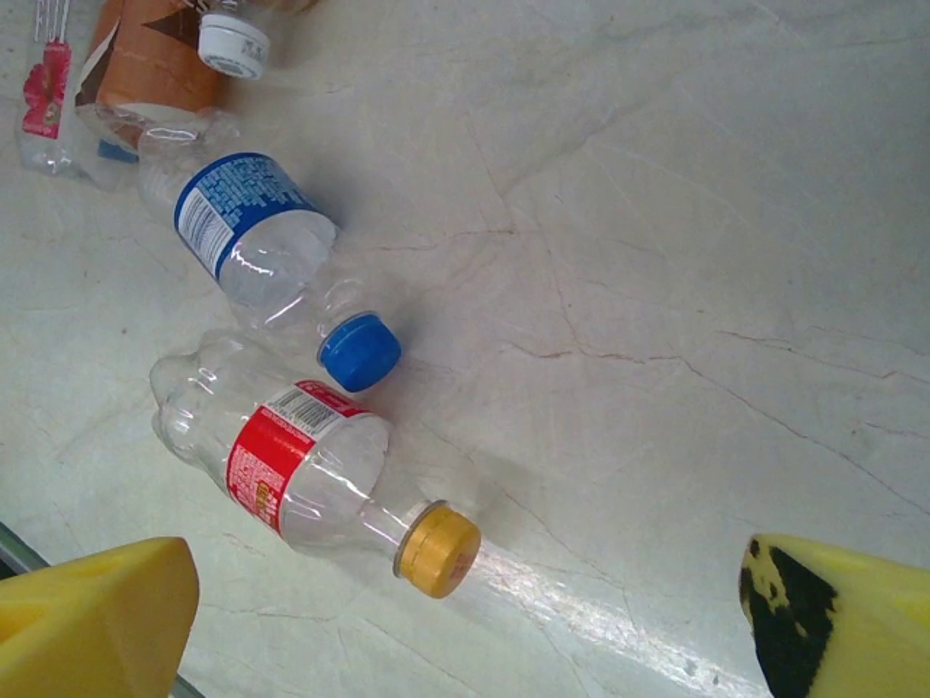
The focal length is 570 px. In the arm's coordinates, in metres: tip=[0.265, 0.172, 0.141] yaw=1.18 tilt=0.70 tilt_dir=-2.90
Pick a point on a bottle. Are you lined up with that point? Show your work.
Bottle: pixel (295, 451)
Spot straight below the gripper: (627, 473)
Gap right in the image ≈ -0.110 m
Gap up in the image ≈ 0.009 m
Image right, in the arm's axes = (cos(yaw), sin(yaw)) = (cos(1.18), sin(1.18)) = (0.381, 0.925)
Image up, in the arm's axes = (-sin(yaw), cos(yaw)) = (-0.925, 0.381)
Move = gap right × image right + gap up × image up = -0.110 × (0.381, 0.925) + 0.009 × (-0.925, 0.381) = (-0.050, -0.098) m
New position = tip + move = (0.265, 0.172) + (-0.050, -0.098) = (0.215, 0.074) m
Length of the move = √((-0.050)² + (-0.098)²) = 0.110 m
Lined up (within 0.02 m)? 0.110 ≥ 0.02, so no
